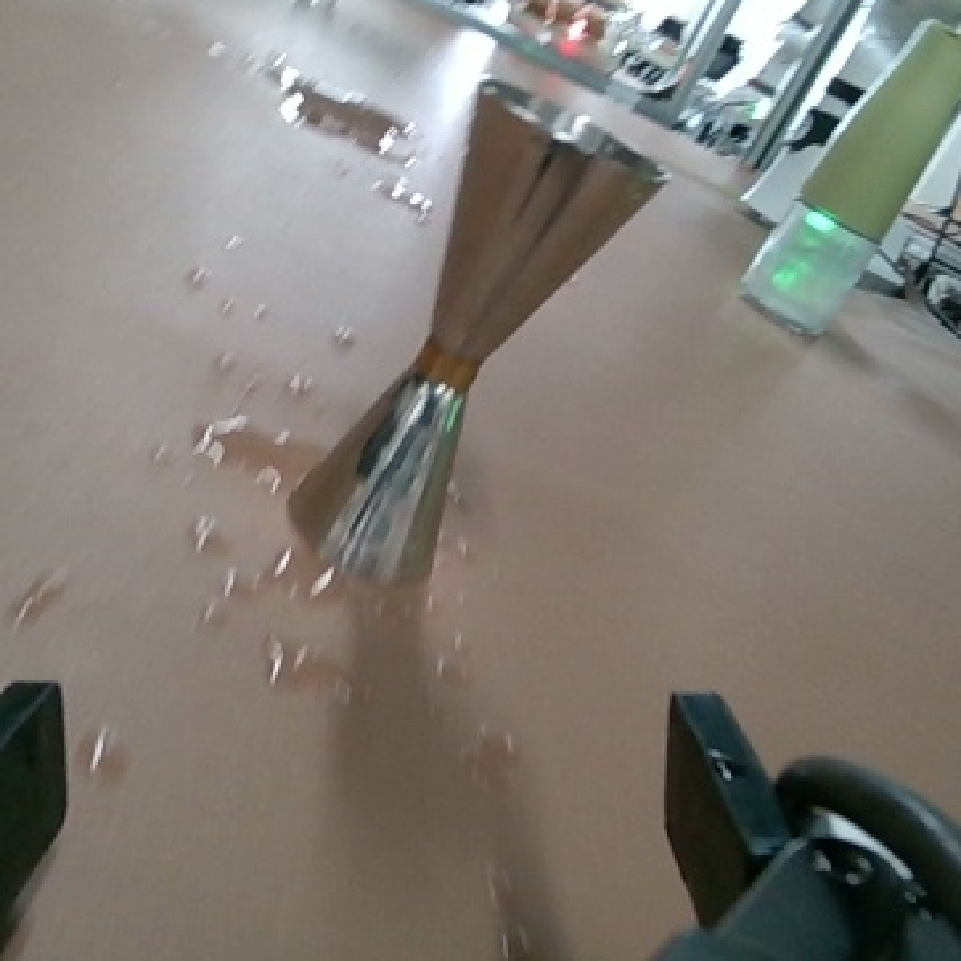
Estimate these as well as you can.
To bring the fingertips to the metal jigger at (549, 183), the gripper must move 3.5 cm to the right, 9.3 cm up and 5.8 cm forward.
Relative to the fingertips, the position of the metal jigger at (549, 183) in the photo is higher.
